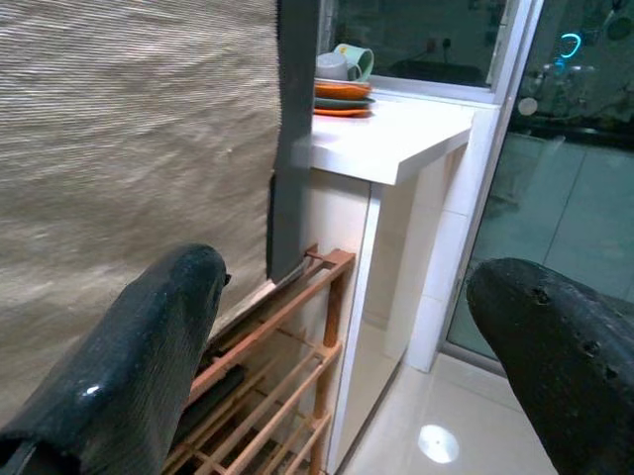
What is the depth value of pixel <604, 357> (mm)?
62 millimetres
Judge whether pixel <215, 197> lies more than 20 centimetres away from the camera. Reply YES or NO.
YES
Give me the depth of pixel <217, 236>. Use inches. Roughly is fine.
14 inches
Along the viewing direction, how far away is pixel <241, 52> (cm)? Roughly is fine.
31 centimetres
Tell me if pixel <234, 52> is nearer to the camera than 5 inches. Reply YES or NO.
NO
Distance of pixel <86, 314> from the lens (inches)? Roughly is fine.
10 inches
